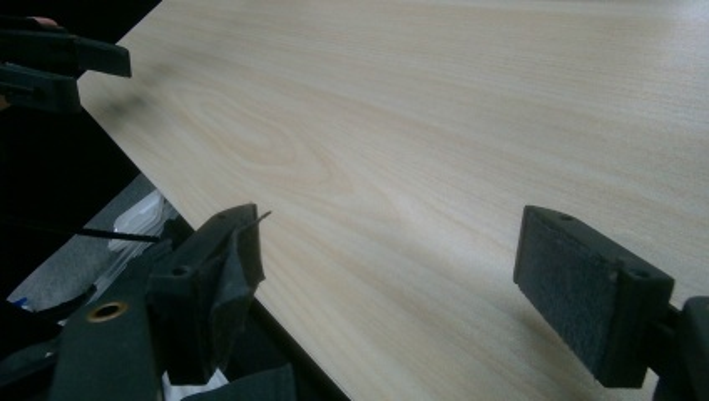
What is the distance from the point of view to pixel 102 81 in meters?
0.37

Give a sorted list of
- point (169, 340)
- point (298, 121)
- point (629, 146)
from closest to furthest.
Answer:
point (169, 340), point (629, 146), point (298, 121)

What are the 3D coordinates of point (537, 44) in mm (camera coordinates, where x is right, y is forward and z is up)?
(90, 177, 77)

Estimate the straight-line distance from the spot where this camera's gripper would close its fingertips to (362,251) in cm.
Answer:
4.4

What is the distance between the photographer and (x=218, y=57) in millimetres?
296

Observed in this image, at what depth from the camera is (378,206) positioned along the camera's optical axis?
0.16 meters

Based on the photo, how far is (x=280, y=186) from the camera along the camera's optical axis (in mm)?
191

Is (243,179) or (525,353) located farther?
(243,179)

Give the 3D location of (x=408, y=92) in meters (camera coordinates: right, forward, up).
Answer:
(0.029, 0.192, 0.057)

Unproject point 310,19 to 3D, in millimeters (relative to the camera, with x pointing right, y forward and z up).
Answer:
(-33, 273, 136)

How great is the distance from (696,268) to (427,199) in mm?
88

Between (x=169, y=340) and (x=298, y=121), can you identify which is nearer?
(x=169, y=340)

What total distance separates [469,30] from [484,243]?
0.13 meters

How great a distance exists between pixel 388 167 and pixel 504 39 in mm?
93

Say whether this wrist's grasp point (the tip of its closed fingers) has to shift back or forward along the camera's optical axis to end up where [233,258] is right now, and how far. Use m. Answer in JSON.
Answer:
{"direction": "back", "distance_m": 0.033}

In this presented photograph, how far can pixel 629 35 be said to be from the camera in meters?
0.16

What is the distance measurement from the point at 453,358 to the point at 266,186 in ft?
0.41

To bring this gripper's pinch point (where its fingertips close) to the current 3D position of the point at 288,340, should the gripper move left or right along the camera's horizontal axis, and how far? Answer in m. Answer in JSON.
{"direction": "left", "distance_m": 0.035}

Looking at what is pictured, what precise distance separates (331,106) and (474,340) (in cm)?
14.5

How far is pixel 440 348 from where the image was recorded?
12.3cm

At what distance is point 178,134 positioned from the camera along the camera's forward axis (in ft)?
0.84

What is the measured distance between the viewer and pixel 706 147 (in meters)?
0.12

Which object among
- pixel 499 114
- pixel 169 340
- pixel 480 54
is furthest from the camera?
pixel 480 54

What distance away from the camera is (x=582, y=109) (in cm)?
14.9

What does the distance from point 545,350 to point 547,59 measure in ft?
0.43

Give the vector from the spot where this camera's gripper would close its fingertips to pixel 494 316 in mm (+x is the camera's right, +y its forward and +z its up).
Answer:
(38, 9, -33)

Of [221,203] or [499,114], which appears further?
[221,203]
